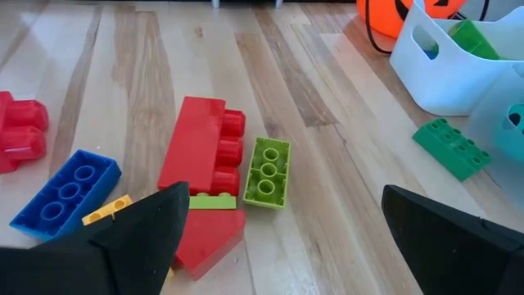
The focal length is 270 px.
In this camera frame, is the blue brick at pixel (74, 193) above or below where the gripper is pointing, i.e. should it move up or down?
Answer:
down
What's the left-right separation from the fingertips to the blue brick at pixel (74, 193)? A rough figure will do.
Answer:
15 centimetres left
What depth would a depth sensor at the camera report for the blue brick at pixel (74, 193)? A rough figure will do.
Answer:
19 centimetres
